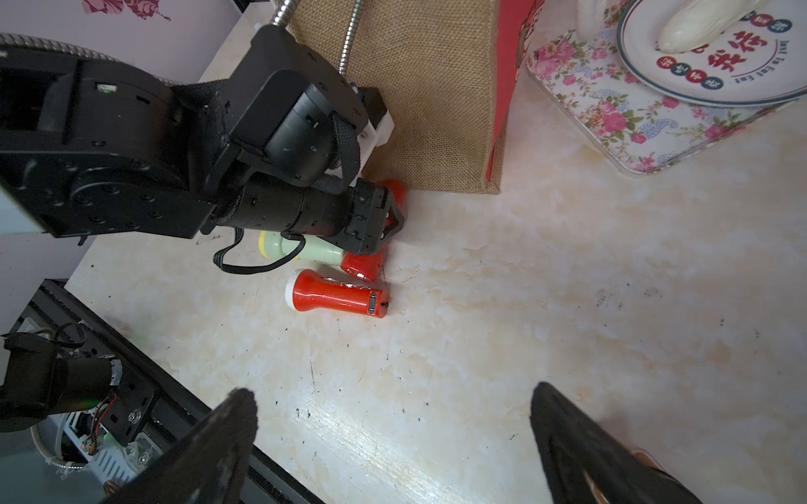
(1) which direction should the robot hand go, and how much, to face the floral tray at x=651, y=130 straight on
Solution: You'd go 28.8cm right and 5.1cm up.
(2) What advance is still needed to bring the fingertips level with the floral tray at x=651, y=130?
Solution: Around 27.5cm forward.
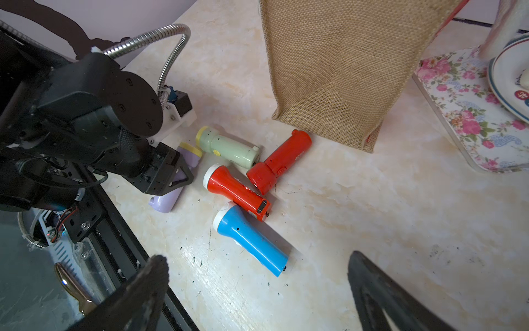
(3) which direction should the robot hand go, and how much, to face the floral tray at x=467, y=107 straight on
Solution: You'd go 34.6cm right and 2.2cm up.
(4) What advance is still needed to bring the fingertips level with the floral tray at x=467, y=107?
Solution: Around 25.0cm forward.
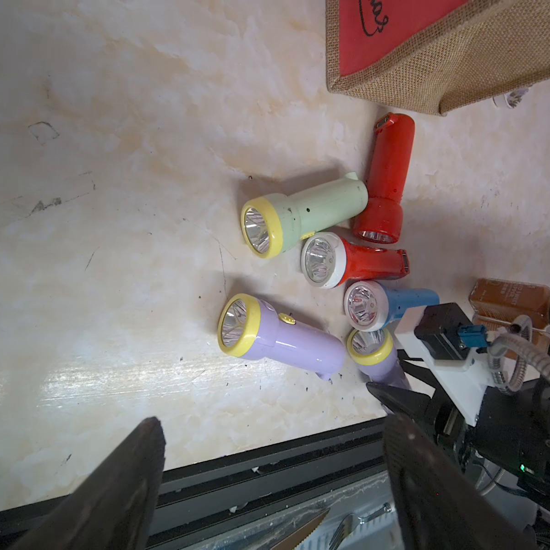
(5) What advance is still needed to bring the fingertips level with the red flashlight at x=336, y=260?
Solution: Around 16.7cm forward.
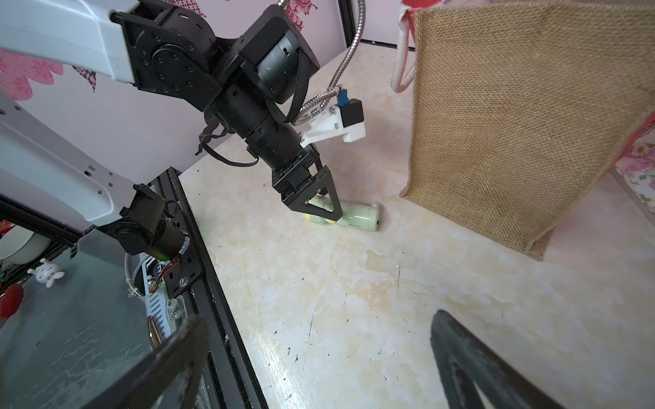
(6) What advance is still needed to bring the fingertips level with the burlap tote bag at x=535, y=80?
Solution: Around 14.9cm forward.
